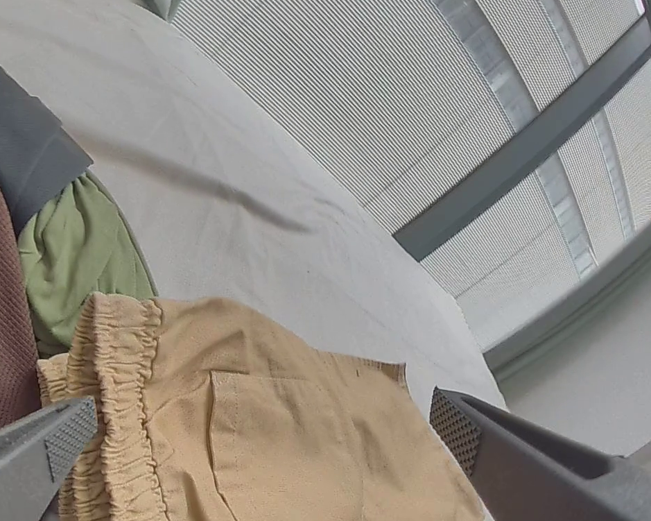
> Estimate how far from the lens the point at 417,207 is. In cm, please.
It's roughly 147.8 centimeters from the lens.
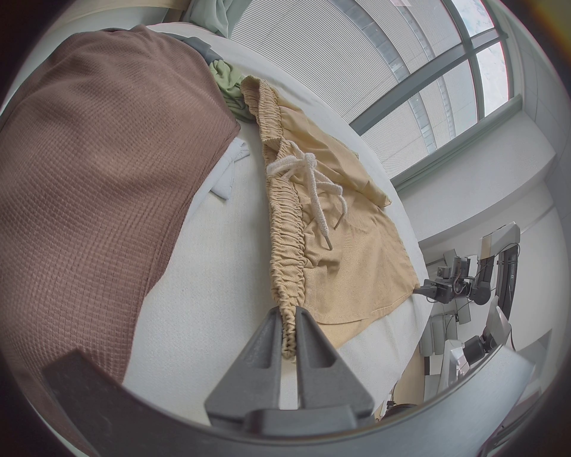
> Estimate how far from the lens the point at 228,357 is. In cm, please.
It's roughly 7.6 centimeters from the lens.
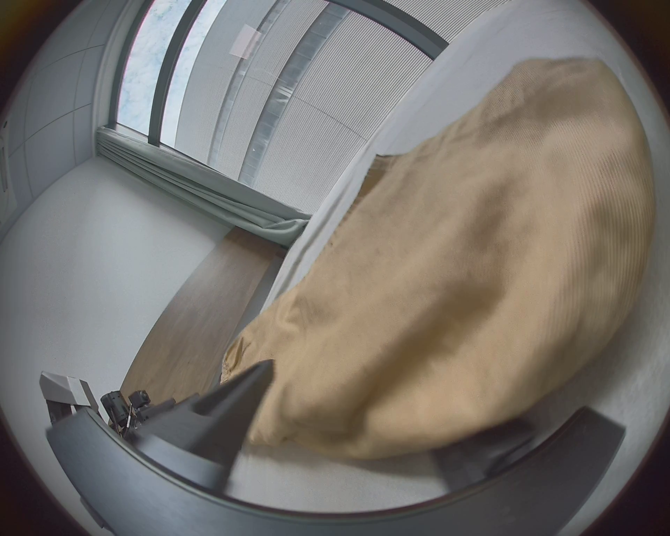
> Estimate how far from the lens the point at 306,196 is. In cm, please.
It's roughly 112.9 centimeters from the lens.
